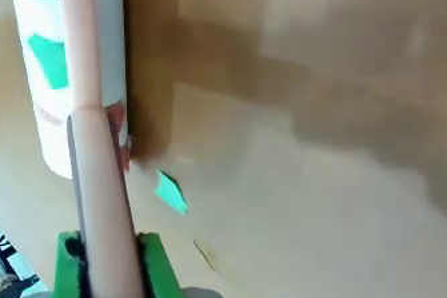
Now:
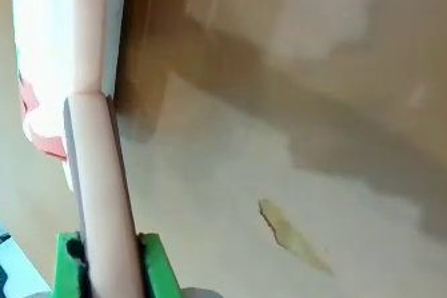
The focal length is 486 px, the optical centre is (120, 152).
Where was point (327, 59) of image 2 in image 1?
[204, 129]
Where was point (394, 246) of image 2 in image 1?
[273, 254]
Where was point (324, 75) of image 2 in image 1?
[205, 139]
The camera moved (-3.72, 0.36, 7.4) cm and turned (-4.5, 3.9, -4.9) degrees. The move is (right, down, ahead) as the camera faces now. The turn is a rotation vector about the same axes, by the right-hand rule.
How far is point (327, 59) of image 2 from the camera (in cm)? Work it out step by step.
Same point in image 1: (204, 129)
Lens distortion: too large to triangulate
Estimated depth ≈ 13.1 cm
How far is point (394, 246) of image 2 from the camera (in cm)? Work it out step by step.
Same point in image 1: (273, 254)
Lens distortion: too large to triangulate
Estimated depth ≈ 13.5 cm
